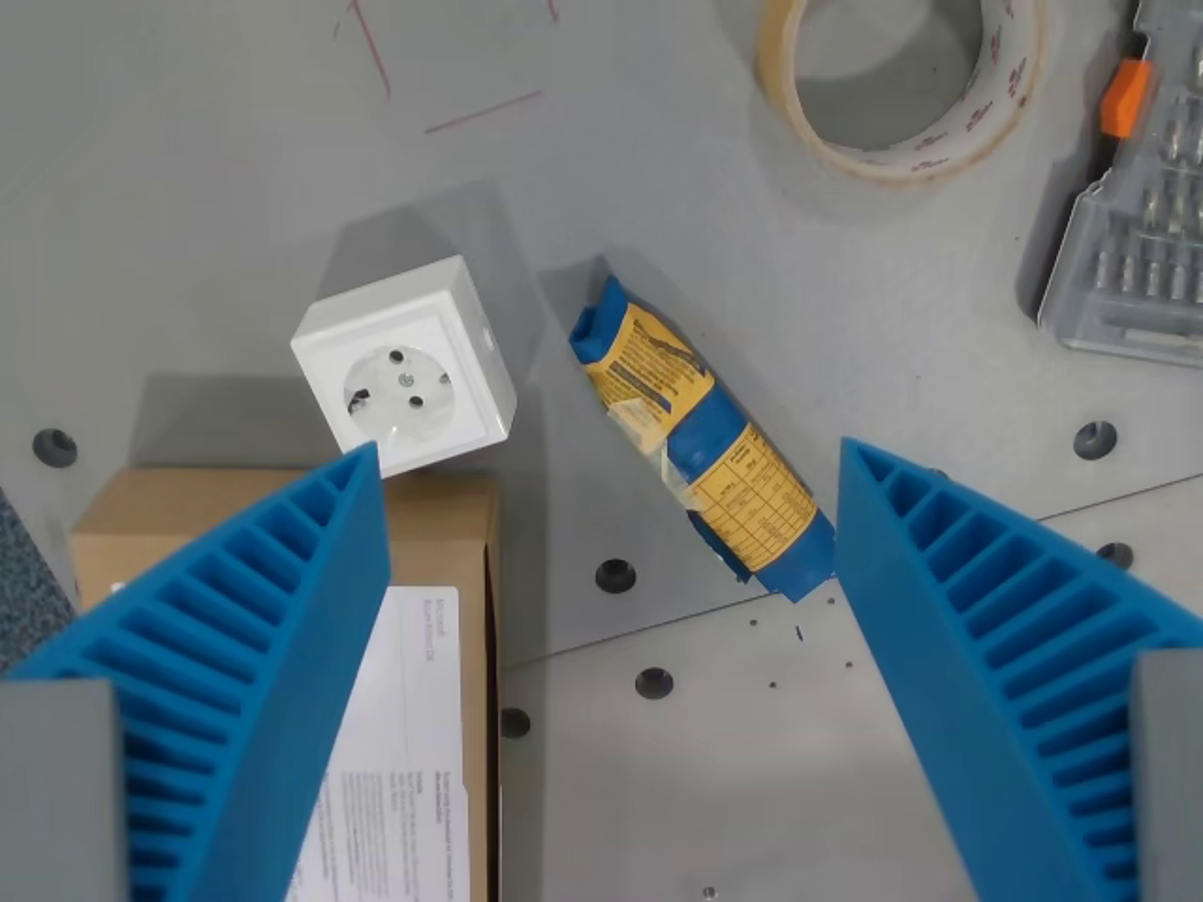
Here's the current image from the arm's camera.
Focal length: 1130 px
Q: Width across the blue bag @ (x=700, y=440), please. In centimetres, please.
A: about 4.2 centimetres
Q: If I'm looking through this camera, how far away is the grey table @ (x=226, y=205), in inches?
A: about 16.8 inches
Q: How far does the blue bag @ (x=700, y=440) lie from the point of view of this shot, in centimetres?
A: about 44.5 centimetres
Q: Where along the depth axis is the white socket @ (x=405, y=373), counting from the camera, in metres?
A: about 0.423 metres
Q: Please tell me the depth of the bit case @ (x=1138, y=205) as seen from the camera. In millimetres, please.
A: about 418 millimetres
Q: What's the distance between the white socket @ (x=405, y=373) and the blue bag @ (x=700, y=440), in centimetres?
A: about 11.7 centimetres
